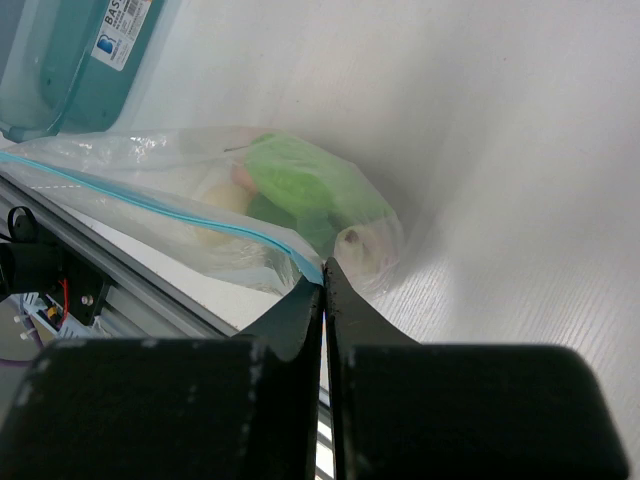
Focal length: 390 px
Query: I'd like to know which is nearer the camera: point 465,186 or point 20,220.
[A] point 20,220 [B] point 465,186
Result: [B] point 465,186
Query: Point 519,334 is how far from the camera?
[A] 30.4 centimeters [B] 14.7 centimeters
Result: [A] 30.4 centimeters
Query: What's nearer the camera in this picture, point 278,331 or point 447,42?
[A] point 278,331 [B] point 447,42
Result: [A] point 278,331
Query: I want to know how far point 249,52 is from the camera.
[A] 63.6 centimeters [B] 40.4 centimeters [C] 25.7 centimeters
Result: [B] 40.4 centimeters
